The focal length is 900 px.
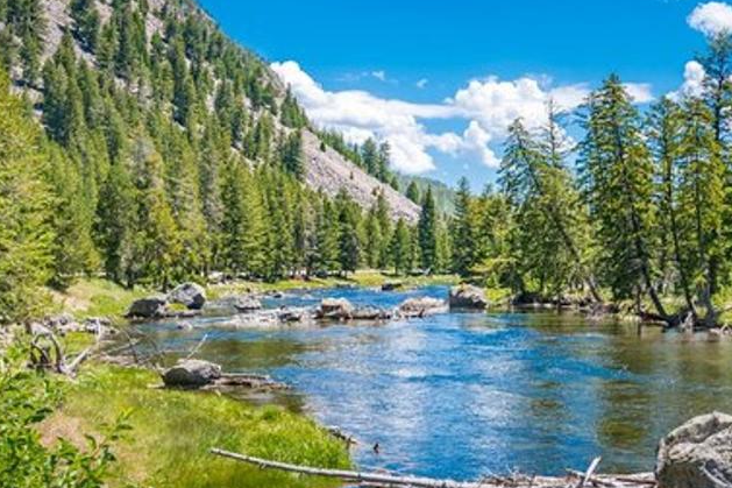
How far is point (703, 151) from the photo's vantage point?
6404cm

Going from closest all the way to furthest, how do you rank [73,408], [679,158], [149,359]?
[73,408]
[149,359]
[679,158]

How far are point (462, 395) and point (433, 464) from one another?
1112 centimetres

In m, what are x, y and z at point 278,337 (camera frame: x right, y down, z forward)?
(-5.45, 5.89, 59.52)

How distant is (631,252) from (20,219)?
45064 millimetres

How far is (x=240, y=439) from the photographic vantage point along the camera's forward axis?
22653 mm

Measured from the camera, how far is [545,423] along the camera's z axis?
27185 mm

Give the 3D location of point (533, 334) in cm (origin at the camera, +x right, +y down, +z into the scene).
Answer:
(1077, 579, 5749)

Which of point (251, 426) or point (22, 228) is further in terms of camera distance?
point (22, 228)

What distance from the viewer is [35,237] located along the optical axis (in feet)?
152

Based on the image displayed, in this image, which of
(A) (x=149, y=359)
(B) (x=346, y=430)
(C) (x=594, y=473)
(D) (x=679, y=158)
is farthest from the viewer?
(D) (x=679, y=158)

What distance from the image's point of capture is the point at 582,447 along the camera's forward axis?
23.5 metres

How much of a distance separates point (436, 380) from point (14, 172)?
2213 cm

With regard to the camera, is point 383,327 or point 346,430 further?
point 383,327

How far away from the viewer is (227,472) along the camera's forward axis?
19.8 m

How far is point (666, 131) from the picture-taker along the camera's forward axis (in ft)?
221

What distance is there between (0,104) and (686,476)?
42208 mm

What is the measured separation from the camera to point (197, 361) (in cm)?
3598

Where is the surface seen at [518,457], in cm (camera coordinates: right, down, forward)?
(387, 533, 2287)

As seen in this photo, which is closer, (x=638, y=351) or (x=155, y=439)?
(x=155, y=439)

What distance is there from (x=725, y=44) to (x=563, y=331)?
955 inches

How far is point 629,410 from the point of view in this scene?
28.6 meters

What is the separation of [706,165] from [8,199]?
1827 inches
